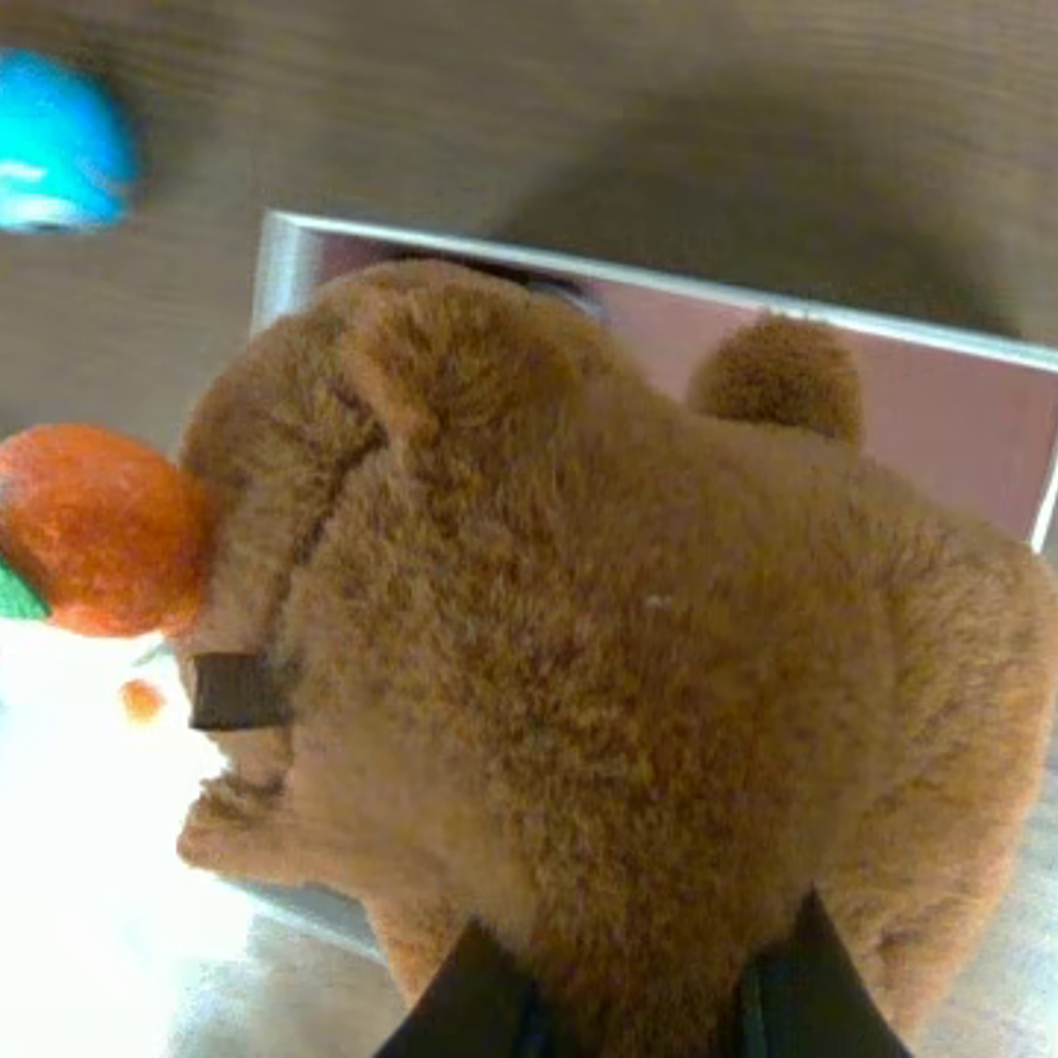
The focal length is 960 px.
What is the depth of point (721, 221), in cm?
29.8
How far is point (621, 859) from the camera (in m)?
0.07
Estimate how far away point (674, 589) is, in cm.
7.4
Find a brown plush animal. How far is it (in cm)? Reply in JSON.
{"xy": [665, 665], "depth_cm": 7.2}
